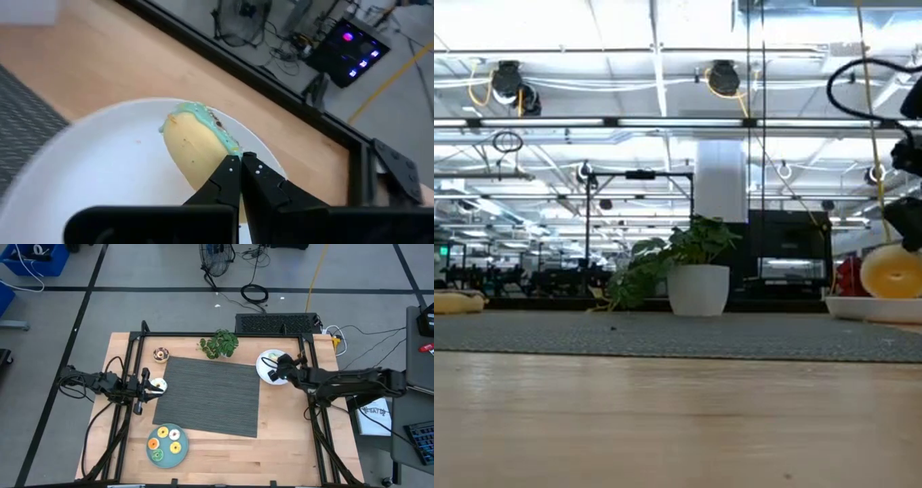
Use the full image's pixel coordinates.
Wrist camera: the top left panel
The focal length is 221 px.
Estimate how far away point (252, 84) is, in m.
0.289
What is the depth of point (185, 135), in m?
0.115
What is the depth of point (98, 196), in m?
0.150
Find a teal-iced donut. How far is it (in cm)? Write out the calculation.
Pixel: (197, 146)
Edges: (173, 157), (221, 122)
Size in pixels = √((221 - 173)² + (157 - 122)²) = 59 px
Real size ≈ 3.2 cm
Depth = focal length · real size / size in pixels = 221 · 3.2 / 59 = 12.0 cm
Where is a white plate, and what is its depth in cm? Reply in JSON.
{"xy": [81, 177], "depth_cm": 14.9}
